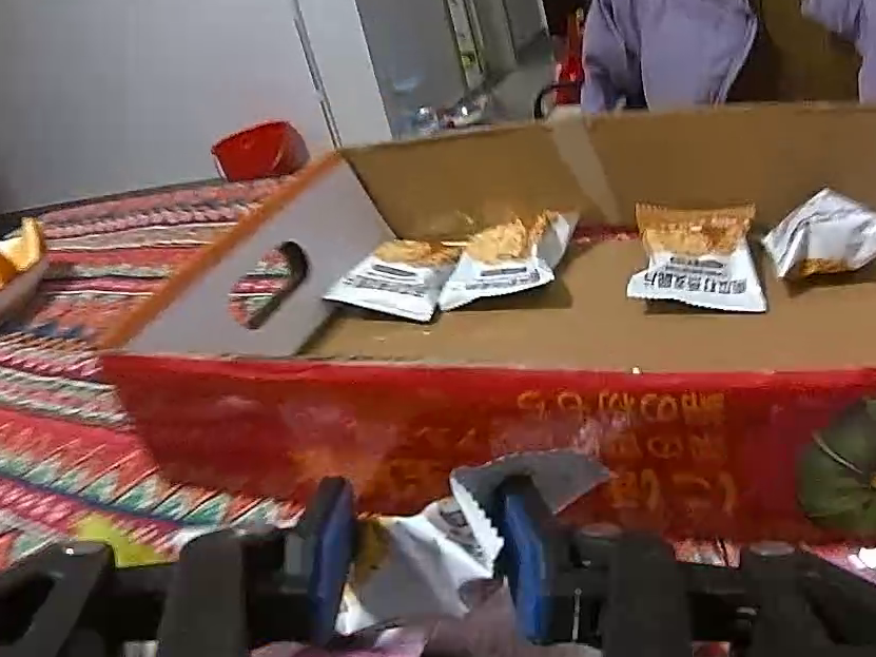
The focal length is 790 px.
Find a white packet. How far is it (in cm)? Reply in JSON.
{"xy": [831, 232], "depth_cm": 31.8}
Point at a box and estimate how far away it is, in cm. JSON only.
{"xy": [859, 408], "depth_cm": 18.2}
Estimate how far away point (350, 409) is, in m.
0.25
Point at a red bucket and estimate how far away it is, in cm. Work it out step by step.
Pixel: (263, 152)
Edge pixels: (220, 168), (303, 138)
Size in pixels = √((303 − 220)² + (168 − 138)²) = 88 px
Actual size ≈ 34.3 cm
Depth = focal length × actual size / size in pixels = 790 × 34.3 / 88 = 307.9 cm
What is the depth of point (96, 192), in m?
3.58
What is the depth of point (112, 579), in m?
0.09
